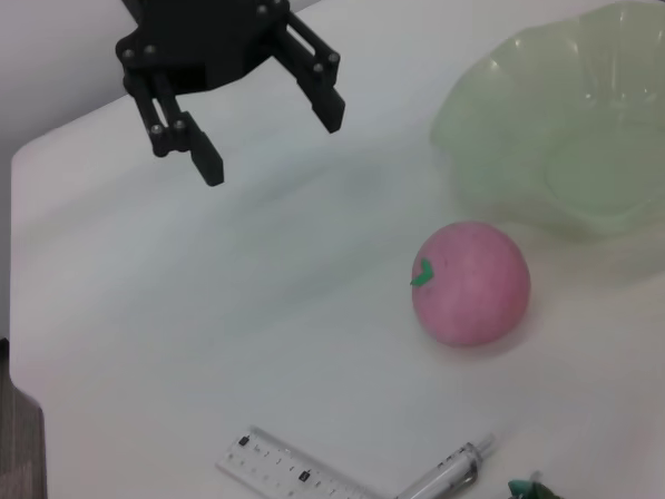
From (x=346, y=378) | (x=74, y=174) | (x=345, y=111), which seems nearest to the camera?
(x=346, y=378)

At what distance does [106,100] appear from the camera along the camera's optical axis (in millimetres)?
805

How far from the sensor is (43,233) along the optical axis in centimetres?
61.5

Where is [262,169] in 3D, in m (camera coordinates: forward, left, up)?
(0.578, 0.060, 0.068)

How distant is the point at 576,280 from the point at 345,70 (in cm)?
36.4

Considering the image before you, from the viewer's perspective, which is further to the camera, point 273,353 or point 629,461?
point 273,353

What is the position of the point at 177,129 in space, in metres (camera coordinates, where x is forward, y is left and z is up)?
(0.335, 0.076, 0.059)

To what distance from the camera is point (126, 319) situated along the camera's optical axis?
48.6 centimetres

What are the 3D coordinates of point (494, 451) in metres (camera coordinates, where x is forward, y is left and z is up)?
(0.324, -0.077, -0.097)

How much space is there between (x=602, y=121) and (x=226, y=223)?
0.943 ft

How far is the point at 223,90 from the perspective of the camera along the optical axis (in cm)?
71.8

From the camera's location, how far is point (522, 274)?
34.9cm

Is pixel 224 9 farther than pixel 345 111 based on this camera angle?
No

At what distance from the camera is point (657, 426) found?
30.8cm

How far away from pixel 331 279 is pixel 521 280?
0.142 m

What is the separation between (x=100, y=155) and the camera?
0.695 meters

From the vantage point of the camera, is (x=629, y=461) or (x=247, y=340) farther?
(x=247, y=340)

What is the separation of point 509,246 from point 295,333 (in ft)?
0.480

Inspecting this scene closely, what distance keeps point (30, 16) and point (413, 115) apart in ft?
1.431

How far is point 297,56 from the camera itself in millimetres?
361

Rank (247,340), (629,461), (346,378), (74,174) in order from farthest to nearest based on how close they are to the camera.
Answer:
(74,174), (247,340), (346,378), (629,461)

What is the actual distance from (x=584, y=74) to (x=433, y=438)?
0.959ft

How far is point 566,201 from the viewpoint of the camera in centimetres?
42.9
